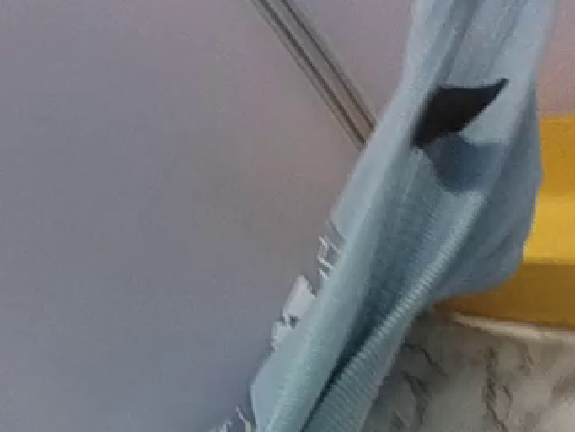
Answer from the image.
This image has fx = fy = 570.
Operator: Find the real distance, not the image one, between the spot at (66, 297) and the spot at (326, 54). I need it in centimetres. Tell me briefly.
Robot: Looks like 44.0cm.
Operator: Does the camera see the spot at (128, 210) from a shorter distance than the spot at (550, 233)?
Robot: Yes
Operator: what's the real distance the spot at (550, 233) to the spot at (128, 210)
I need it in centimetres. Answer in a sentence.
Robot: I get 47.6cm.
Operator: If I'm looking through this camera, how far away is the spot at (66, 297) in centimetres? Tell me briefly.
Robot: Somewhere near 46.4cm.
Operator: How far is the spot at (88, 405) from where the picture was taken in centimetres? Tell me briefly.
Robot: Maybe 46.2cm.
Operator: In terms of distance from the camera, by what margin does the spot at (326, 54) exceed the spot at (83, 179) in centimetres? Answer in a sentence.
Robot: The spot at (326, 54) is farther by 21.9cm.
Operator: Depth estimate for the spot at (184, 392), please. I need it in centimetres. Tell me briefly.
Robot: About 53.4cm.
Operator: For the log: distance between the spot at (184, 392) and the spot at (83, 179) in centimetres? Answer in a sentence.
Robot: It comes to 22.8cm.
